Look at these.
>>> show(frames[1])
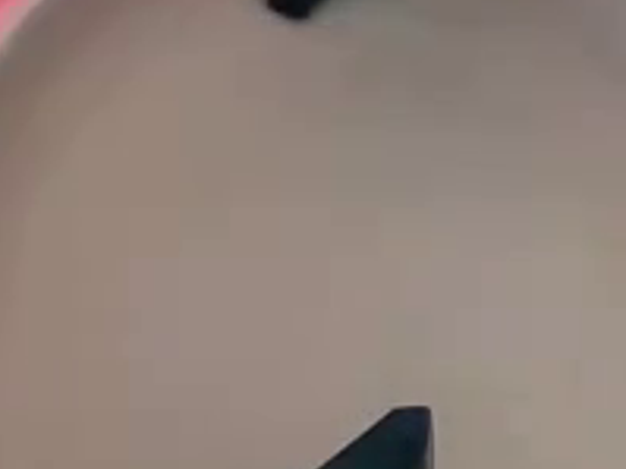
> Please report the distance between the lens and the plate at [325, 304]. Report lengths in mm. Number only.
240
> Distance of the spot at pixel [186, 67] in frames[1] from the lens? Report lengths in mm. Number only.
233
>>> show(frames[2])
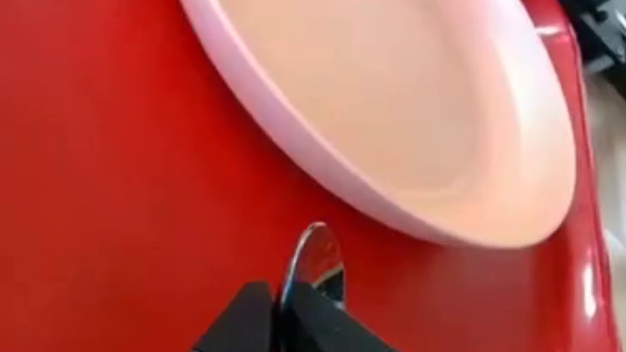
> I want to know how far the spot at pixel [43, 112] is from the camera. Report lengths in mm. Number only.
151
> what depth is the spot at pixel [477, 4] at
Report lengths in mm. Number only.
348
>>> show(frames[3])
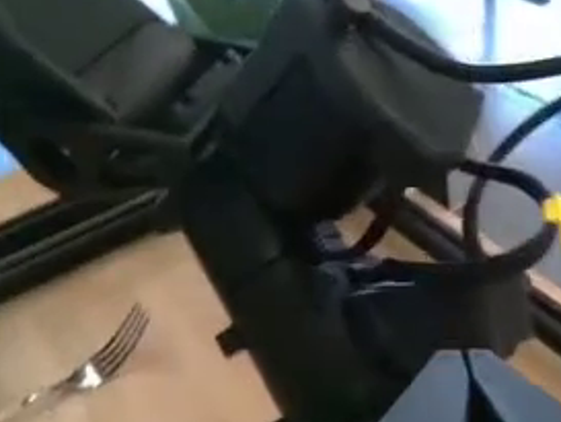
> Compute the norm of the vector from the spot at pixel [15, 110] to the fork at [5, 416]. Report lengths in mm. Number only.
269
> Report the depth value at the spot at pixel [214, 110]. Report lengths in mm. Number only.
250
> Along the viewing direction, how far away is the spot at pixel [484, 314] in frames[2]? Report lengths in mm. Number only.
255
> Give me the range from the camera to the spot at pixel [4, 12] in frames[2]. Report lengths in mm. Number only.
156
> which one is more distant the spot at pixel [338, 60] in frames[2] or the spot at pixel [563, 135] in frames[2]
spot at pixel [563, 135] in frames[2]
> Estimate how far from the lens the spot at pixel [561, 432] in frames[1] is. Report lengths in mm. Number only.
263
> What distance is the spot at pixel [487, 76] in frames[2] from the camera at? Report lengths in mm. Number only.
333
